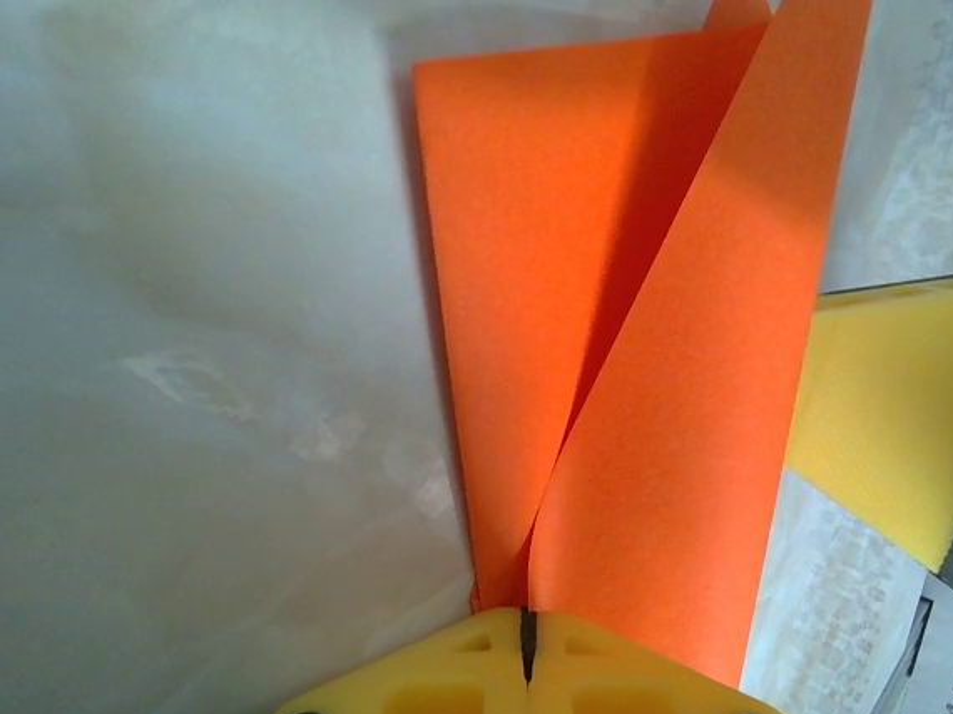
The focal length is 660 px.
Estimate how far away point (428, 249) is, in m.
0.067
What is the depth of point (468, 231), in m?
0.068
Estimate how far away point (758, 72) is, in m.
0.081
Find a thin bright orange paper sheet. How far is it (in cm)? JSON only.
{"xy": [629, 193], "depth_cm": 8.2}
